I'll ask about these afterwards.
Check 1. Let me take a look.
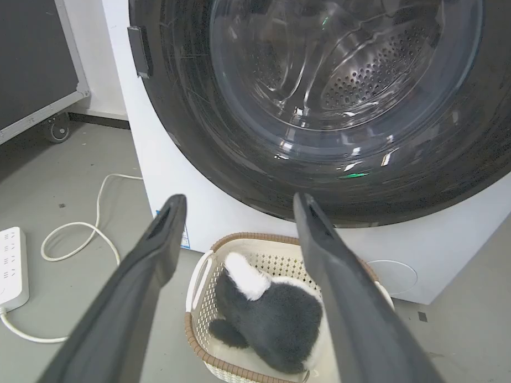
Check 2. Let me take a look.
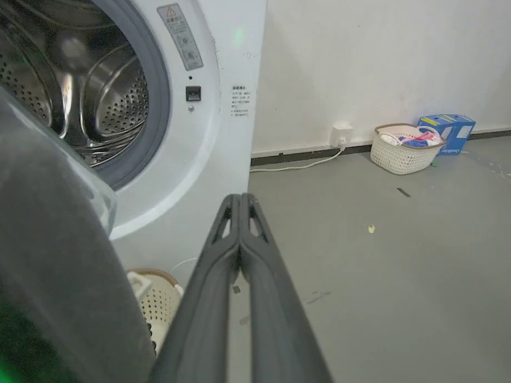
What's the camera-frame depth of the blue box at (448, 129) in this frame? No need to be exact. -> approx. 133 cm
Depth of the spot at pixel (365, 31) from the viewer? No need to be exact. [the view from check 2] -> approx. 100 cm
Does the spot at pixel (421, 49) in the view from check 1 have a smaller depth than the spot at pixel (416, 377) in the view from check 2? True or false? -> true
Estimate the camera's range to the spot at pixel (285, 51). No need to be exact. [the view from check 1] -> approx. 35 cm
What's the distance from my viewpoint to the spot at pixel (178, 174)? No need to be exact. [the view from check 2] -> approx. 45 cm
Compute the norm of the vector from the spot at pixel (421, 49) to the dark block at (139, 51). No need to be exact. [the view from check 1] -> approx. 34 cm
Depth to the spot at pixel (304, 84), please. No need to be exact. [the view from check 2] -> approx. 103 cm
